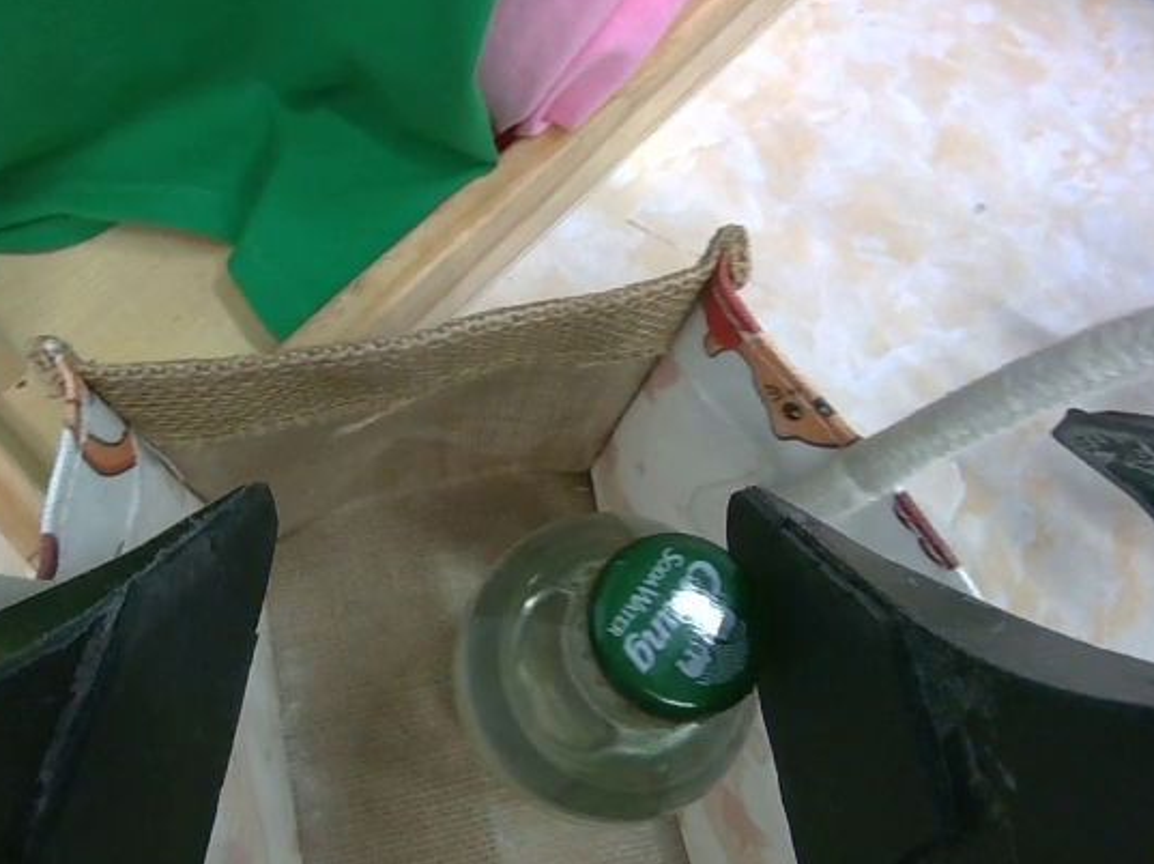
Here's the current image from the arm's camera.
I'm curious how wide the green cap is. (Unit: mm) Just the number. 23
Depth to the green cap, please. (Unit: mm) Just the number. 119
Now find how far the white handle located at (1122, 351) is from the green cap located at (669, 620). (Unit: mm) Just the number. 71
